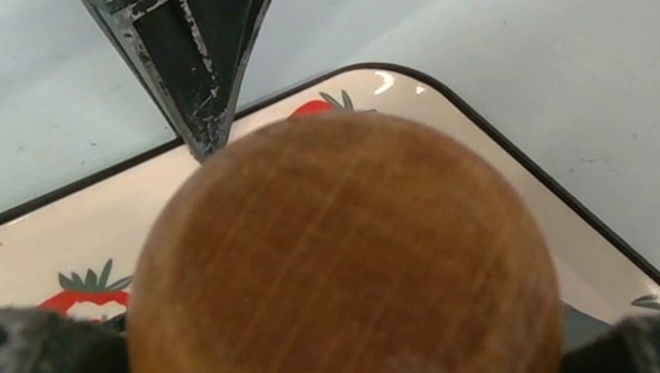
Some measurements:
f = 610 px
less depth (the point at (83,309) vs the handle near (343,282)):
the handle near (343,282)
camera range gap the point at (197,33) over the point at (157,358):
17.1 cm
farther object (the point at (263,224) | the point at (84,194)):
the point at (84,194)
